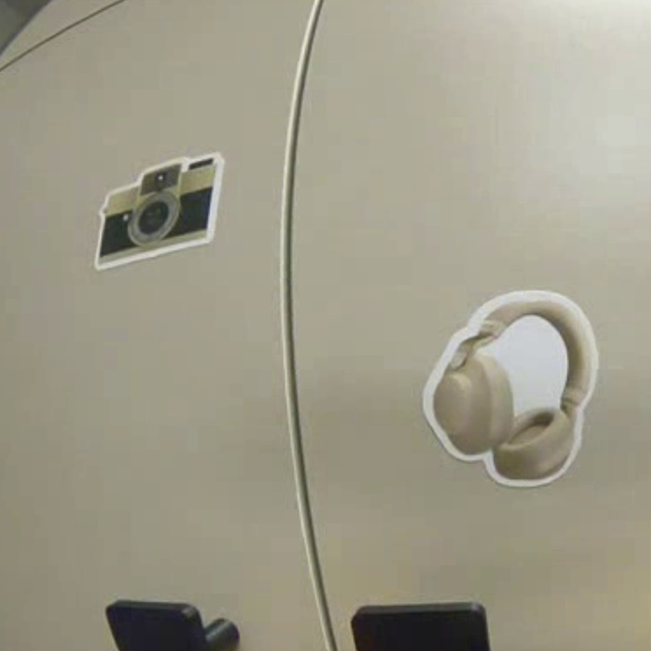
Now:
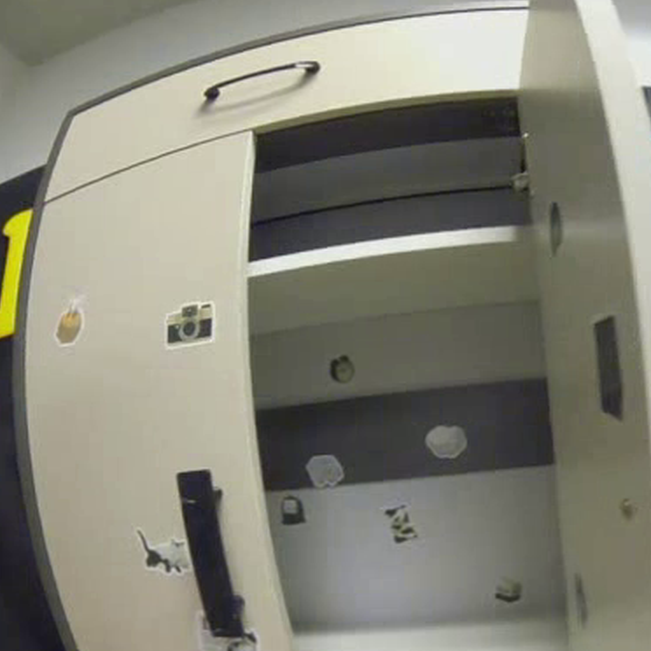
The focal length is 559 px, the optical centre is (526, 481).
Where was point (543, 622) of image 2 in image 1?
hidden
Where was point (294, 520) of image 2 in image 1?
hidden
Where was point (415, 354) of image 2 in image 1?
hidden
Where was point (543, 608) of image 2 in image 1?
hidden
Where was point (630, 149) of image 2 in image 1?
moved
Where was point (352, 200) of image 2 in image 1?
hidden
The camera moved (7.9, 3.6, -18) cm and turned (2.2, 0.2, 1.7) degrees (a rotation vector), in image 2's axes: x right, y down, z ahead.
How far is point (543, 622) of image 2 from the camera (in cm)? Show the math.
Match in image 1: hidden, so can't triangulate
Depth by eye ≈ 68.1 cm
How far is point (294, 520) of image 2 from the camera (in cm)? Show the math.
Match in image 1: hidden, so can't triangulate
Depth by eye ≈ 69.2 cm
